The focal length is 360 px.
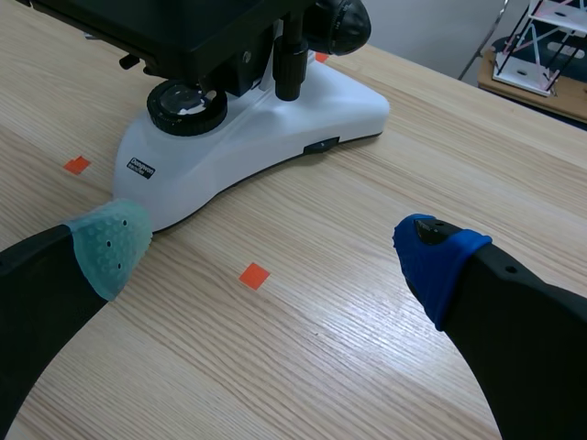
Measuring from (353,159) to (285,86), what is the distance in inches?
5.22

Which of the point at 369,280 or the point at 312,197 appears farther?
the point at 312,197

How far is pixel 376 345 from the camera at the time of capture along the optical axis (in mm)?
286

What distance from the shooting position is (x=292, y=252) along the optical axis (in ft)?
1.066

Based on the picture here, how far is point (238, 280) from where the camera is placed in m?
0.305

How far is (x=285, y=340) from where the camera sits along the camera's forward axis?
0.281 metres

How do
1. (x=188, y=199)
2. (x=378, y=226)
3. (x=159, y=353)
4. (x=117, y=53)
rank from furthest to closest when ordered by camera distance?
(x=117, y=53) > (x=378, y=226) > (x=188, y=199) > (x=159, y=353)

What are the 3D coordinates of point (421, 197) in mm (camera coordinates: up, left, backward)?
(22, -128, -376)

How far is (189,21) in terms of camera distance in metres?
0.182

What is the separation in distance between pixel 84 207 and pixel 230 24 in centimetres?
23.4

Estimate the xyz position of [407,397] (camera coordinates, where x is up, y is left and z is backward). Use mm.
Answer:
(-134, -81, -267)

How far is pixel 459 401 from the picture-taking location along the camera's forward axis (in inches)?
10.57

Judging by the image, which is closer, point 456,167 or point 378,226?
point 378,226

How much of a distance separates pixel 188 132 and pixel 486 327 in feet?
0.848

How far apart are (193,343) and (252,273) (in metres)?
0.072

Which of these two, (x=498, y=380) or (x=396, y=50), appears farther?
(x=396, y=50)

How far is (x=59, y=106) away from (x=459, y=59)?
1.434 meters

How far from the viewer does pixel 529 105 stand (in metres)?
1.009

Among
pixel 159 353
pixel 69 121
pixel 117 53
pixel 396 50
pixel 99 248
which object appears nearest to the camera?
pixel 99 248

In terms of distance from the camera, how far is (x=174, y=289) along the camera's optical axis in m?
0.295

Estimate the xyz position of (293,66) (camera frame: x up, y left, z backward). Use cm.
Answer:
(11.7, 0.5, -27.6)

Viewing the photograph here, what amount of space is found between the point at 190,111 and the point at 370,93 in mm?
202

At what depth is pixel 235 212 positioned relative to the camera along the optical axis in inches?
13.49
